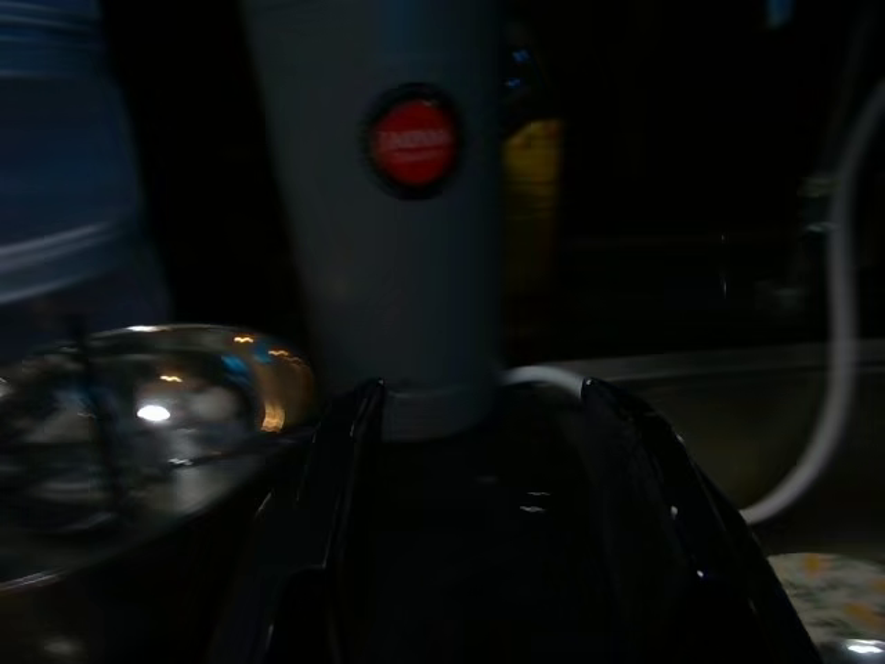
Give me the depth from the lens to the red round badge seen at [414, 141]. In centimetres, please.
24.3
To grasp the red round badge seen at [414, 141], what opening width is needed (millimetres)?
41
